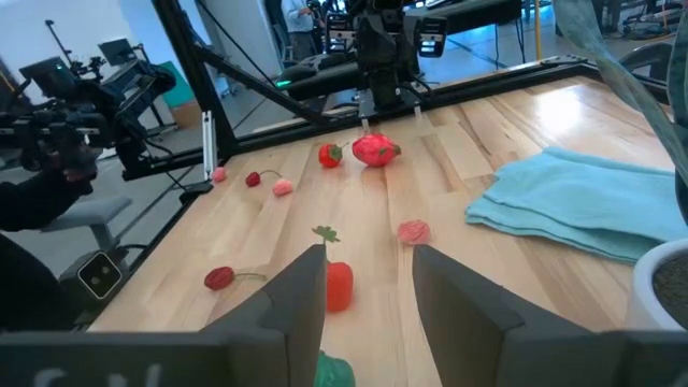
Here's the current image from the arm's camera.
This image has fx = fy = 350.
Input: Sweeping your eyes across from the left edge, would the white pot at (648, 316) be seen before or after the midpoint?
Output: after
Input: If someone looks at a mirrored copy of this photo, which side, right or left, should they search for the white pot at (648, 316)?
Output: left
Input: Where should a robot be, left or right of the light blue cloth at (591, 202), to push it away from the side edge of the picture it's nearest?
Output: right
